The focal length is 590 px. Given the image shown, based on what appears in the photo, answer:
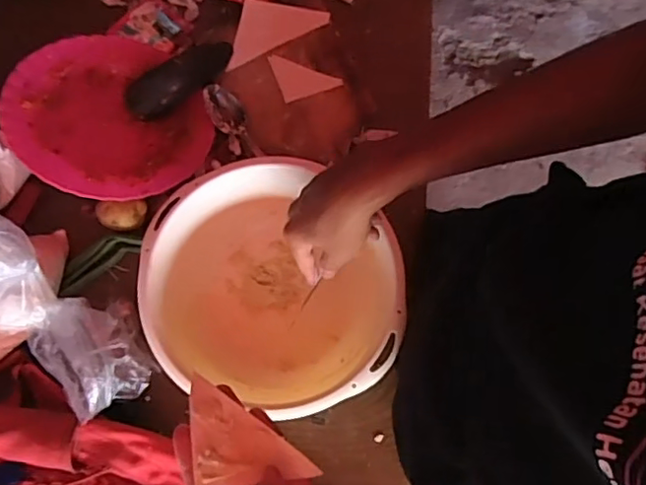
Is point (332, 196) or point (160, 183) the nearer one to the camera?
point (332, 196)

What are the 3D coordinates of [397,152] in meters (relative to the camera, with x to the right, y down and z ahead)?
(0.056, -0.068, 0.442)

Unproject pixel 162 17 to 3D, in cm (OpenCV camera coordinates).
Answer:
(-20.2, -28.5, 74.4)

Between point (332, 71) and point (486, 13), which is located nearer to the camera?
point (332, 71)

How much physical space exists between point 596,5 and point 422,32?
118.0 cm

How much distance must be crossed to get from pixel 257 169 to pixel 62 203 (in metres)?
0.247

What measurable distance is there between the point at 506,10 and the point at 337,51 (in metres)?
1.130

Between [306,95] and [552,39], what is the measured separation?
1196 millimetres

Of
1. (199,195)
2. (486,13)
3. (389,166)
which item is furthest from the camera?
(486,13)

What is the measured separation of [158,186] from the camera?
634mm

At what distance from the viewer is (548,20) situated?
1641 mm

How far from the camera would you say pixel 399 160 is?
1.442 ft

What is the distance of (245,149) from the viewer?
690 mm

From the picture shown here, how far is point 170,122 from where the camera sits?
695 mm

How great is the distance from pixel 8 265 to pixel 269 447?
1.066ft

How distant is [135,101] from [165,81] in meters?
0.041

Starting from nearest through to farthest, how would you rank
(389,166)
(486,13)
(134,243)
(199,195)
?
(389,166)
(199,195)
(134,243)
(486,13)

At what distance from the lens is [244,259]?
66.3cm

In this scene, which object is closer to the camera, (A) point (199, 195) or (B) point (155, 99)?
(A) point (199, 195)

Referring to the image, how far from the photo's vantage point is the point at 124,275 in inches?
26.12

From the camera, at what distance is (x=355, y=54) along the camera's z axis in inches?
28.45

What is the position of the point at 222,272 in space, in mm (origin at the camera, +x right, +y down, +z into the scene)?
(-113, 34, 659)

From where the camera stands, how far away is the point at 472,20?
1636 mm
